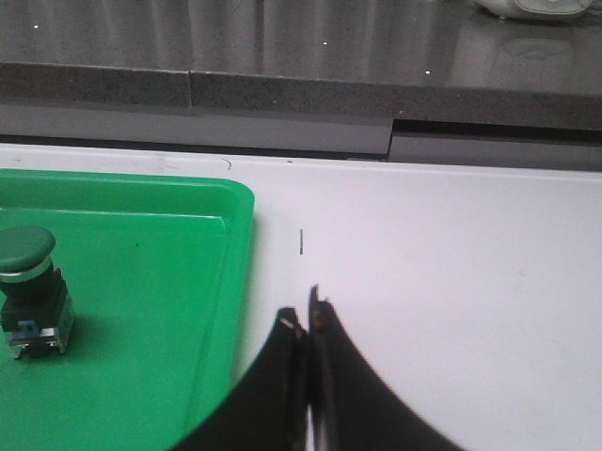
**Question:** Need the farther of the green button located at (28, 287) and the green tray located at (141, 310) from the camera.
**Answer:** green tray

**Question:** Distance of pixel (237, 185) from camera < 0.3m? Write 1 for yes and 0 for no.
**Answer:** 0

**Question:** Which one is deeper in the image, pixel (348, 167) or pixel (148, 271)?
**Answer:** pixel (348, 167)

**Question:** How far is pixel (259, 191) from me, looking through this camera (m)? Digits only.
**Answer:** 0.471

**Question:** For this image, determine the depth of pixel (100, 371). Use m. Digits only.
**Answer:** 0.276

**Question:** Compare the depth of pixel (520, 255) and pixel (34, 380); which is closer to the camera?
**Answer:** pixel (34, 380)

